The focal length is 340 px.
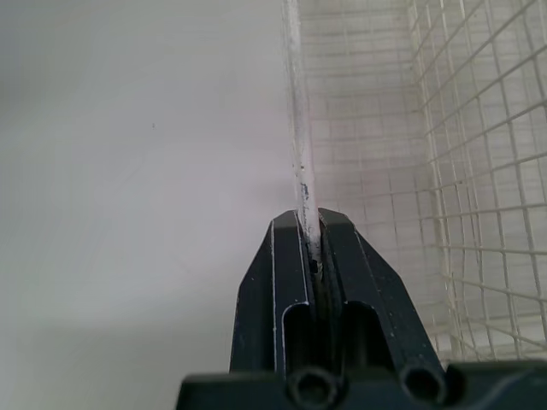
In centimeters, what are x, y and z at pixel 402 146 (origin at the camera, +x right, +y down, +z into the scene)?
(7.0, -3.3, 18.4)

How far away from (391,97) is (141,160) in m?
0.145

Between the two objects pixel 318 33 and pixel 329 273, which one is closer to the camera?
pixel 329 273

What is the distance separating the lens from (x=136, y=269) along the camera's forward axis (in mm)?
183

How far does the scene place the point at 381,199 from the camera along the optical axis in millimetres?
182

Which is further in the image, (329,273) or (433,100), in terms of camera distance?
(433,100)

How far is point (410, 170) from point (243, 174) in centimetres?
9.2

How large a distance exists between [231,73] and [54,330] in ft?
0.571

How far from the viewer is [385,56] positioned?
7.48 inches

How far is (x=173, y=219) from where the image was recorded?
0.606 ft

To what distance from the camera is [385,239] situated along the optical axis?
0.180 meters

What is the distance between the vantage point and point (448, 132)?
0.184 m

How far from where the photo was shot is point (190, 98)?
0.189m

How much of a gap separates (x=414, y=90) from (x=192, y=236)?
148 millimetres

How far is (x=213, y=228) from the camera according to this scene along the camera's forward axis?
0.184m

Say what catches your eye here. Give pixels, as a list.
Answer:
- basket wire [299, 128]

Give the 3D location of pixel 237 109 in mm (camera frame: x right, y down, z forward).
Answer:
(-21, -54, 188)
